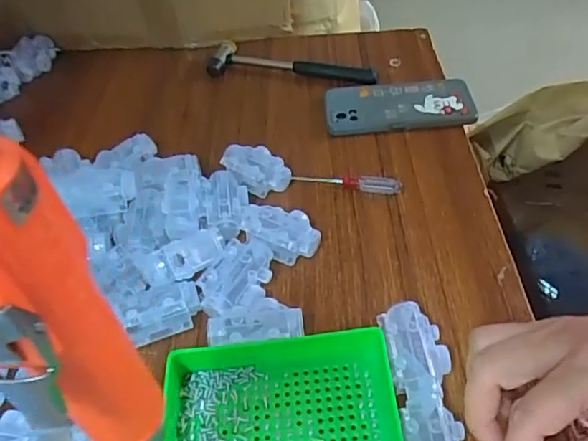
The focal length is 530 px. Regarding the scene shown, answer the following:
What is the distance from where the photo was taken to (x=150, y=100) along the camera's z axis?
0.65 metres

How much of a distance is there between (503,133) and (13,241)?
0.72 m

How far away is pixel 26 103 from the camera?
2.188 feet

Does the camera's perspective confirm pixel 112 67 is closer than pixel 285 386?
No

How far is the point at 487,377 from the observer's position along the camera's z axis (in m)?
0.26

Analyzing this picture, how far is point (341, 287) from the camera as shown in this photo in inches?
17.16

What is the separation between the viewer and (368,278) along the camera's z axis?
438mm

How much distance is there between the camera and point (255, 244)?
1.458 feet

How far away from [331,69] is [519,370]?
449 mm

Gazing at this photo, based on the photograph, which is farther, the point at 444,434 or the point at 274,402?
the point at 274,402

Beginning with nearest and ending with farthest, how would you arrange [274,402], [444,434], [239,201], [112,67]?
[444,434] < [274,402] < [239,201] < [112,67]

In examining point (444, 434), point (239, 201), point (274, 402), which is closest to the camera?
point (444, 434)

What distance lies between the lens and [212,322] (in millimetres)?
398

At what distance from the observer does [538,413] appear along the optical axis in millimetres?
242

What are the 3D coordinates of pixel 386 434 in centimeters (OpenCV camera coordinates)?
(6.0, 13.8, 34.0)

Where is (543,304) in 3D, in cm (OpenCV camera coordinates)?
(52.3, 17.6, 107.6)

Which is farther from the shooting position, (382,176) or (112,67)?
(112,67)

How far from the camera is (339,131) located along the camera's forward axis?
21.96 inches

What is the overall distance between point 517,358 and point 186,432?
21.8 cm

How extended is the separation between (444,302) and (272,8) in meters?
0.45

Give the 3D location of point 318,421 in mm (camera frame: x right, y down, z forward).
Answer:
(17, 133, 353)

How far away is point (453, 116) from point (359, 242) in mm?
192

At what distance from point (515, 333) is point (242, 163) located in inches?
12.17
